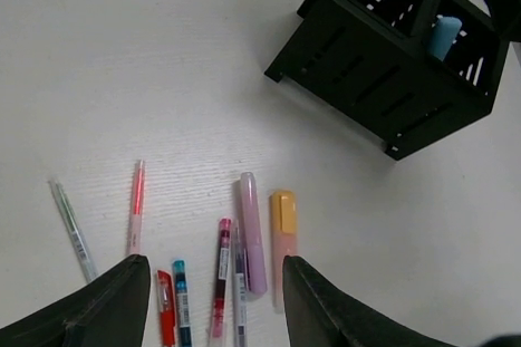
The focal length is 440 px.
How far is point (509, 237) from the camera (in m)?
0.54
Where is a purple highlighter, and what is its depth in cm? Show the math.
Location: (254, 232)
Endpoints: (245, 172), (258, 296)
Apparent size = sqrt((258 - 245)^2 + (296 - 172)^2) = 125 px
Actual size ≈ 11.9 cm
Distance from the camera = focal length * actual size / apparent size = 440 * 11.9 / 125 = 41.9 cm
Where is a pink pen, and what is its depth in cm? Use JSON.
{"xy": [137, 204], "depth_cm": 39.3}
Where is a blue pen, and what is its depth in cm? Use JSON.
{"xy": [183, 327], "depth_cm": 38.2}
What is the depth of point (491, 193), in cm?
54.8
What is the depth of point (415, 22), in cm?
38.6
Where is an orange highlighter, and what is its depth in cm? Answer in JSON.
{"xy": [283, 227], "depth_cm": 42.7}
